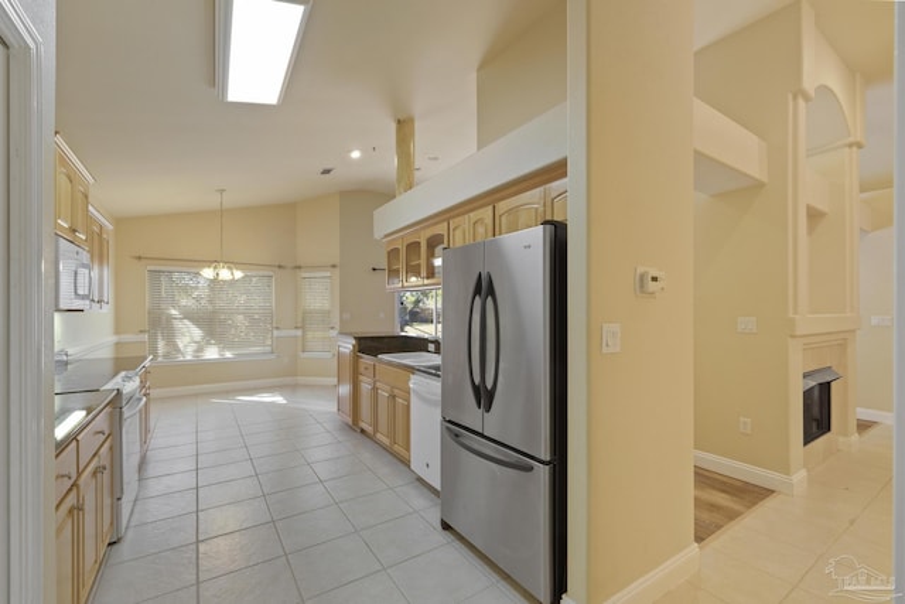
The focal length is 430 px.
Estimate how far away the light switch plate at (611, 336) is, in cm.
183.7
